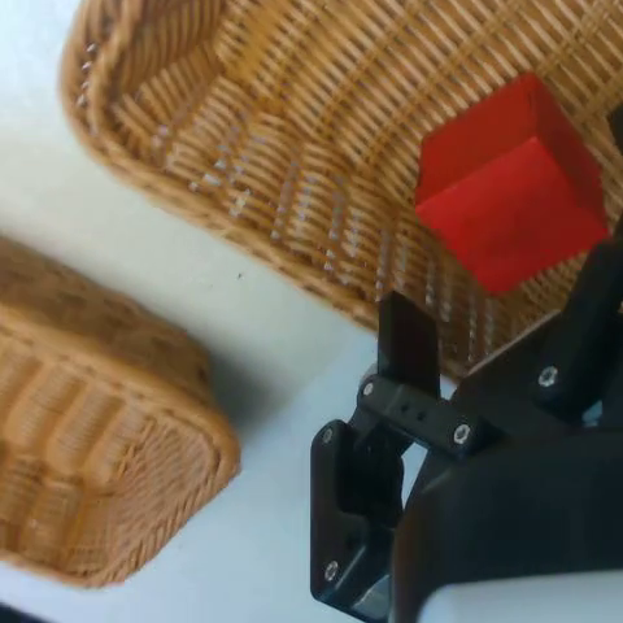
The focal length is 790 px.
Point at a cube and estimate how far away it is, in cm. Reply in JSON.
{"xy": [510, 182], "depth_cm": 26.4}
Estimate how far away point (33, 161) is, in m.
0.346
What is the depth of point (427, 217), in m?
0.277
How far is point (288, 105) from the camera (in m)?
0.308
